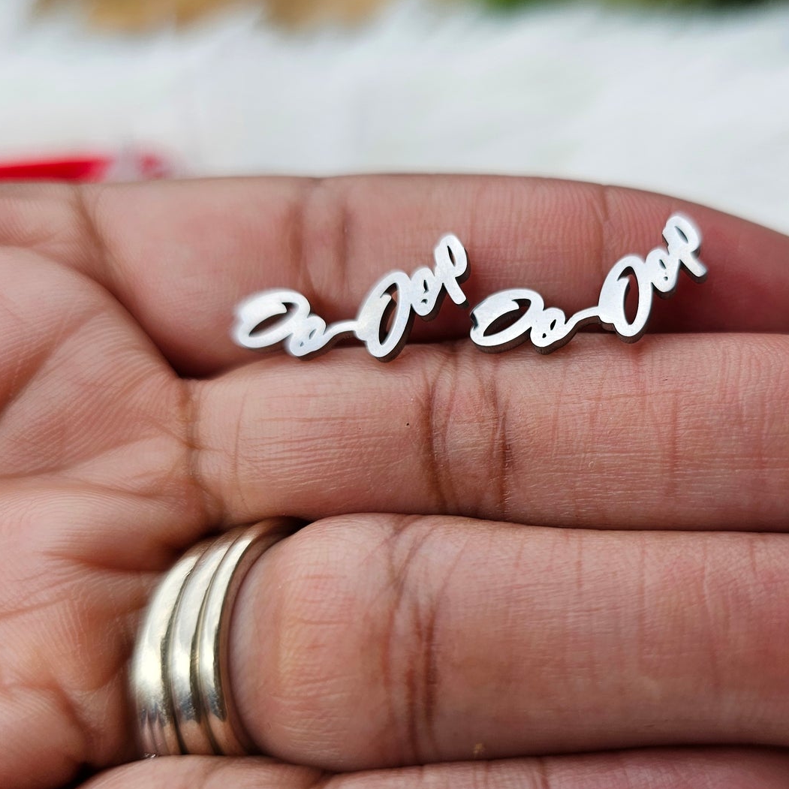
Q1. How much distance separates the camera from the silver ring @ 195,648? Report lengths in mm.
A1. 141mm

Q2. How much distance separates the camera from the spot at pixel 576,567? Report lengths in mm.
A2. 141mm

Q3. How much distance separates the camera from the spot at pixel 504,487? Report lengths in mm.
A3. 151mm

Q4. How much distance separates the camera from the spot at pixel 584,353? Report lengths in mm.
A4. 155mm

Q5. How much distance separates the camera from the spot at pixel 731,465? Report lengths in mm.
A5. 148mm

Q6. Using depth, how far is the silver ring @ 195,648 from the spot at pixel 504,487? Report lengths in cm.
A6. 3cm

